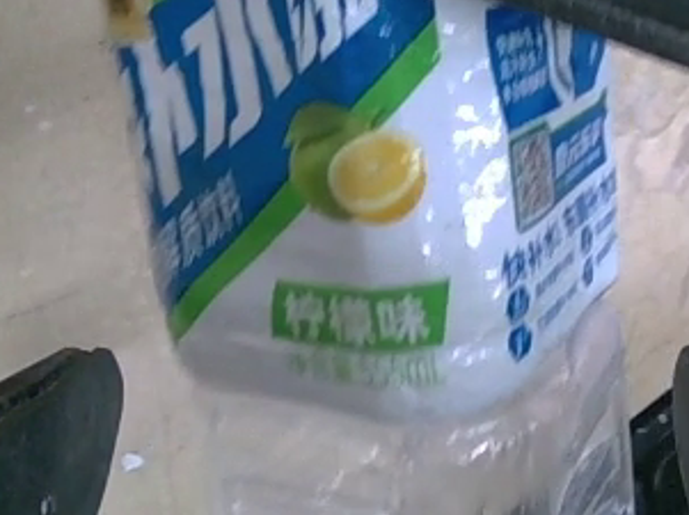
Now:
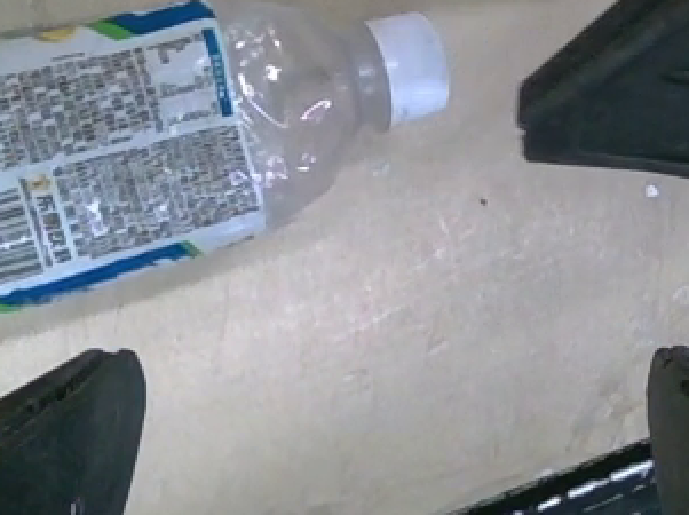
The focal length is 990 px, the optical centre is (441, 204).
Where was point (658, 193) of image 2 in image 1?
[142, 462]
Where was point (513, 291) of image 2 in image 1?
out of view
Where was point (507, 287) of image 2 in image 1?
out of view
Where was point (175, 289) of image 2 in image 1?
out of view
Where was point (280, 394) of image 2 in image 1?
out of view
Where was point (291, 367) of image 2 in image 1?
out of view
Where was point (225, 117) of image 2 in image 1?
out of view
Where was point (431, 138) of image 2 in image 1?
out of view
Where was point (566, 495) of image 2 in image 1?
out of view
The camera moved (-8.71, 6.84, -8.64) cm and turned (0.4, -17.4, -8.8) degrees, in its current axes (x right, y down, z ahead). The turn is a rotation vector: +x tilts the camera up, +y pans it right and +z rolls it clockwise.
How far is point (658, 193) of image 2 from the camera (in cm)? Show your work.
Match in image 1: (142, 462)
Lens distortion: small
Corrected for the turn = (142, 462) rotated by (-0.4, 17.4, 8.8) degrees = (416, 433)
Parallax in x = 416 − 658 = -242 px
Pixels from centre = 416 − 441 = -25 px
Depth = (focal length × move right − pixels from centre × move ahead) ÷ parallax = (990 × (-8.71) − (-25) × (-8.64)) ÷ (-242) = (-8622.9 − 216) ÷ (-242) = -8838.9 ÷ (-242) = 36.5 cm
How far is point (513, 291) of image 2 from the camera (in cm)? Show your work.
Match in image 1: out of view, so can't triangulate
Estimated depth ≈ 34.9 cm
